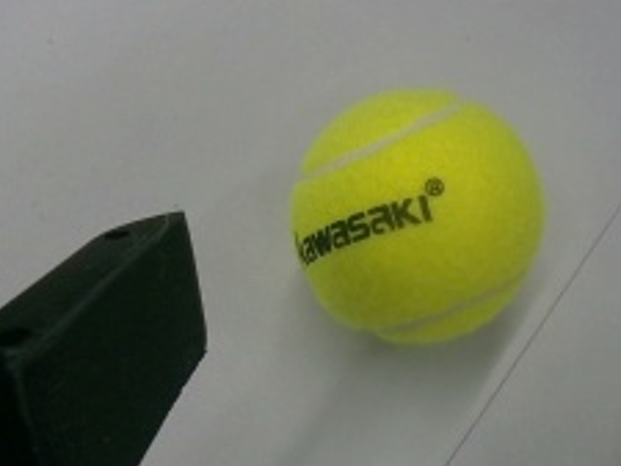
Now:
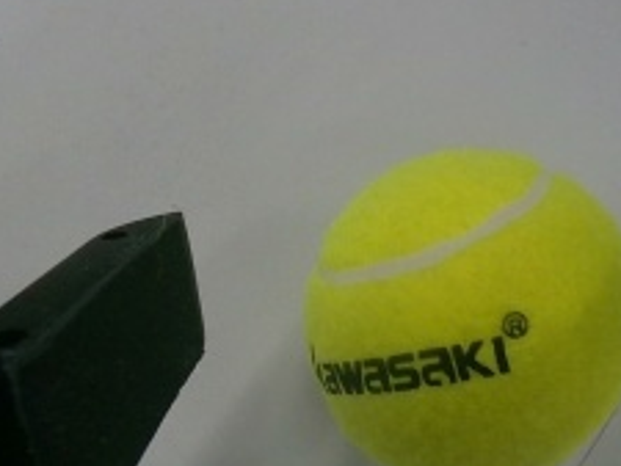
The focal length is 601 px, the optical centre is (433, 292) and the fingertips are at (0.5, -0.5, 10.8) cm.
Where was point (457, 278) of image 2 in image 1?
[393, 157]
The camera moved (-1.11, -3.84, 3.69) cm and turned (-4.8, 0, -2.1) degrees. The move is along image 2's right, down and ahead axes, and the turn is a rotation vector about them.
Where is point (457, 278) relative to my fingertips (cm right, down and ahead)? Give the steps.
Match in image 1: (393, 157)
Lens distortion: small
Without the rotation = (393, 157) rotated by (4.8, 0, 2.1) degrees = (398, 102)
Disparity in y = 102 - 278 = -176 px
Pixels from centre = 102 - 292 = -190 px
Depth = (focal length * move down - pixels from centre * move ahead) / disparity = (601 * (-3.84) - (-190) * 3.69) / (-176) = (-2307.84 - (-701.1)) / (-176) = -1606.74 / (-176) = 9.1 cm
Right of the camera = (x - centre x) * depth / focal length = (457 - 433) * 9.1 / 601 = 0.4 cm
Down from the camera = (y - centre y) * depth / focal length = (278 - 292) * 9.1 / 601 = -0.2 cm
From the fingertips = (right, down, depth) - fingertips = (0.4, -0.2, 9.1) - (0.5, -0.5, 10.8) = (-0.1, 0.3, -1.7) cm
Between the fingers? yes
